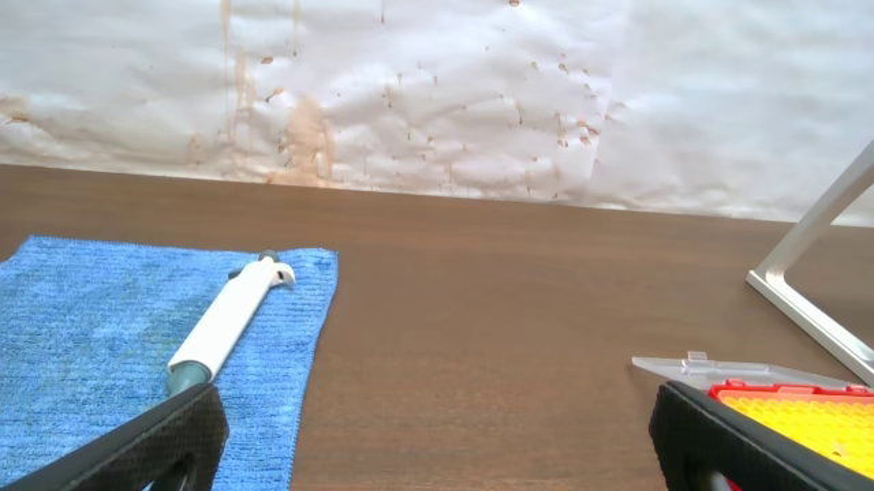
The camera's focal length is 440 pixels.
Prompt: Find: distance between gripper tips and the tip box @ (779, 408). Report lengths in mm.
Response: ~270 mm

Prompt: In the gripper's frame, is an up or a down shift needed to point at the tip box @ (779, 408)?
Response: down

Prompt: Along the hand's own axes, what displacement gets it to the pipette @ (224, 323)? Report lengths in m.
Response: left by 0.16 m; down by 0.12 m; forward by 0.19 m

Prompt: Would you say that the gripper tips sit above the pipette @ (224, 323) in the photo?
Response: no

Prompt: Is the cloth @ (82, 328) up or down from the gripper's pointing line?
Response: down

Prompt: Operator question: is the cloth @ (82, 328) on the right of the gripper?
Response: no

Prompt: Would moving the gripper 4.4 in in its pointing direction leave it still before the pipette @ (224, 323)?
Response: yes

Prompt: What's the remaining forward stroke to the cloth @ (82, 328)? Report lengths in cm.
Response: ~18 cm

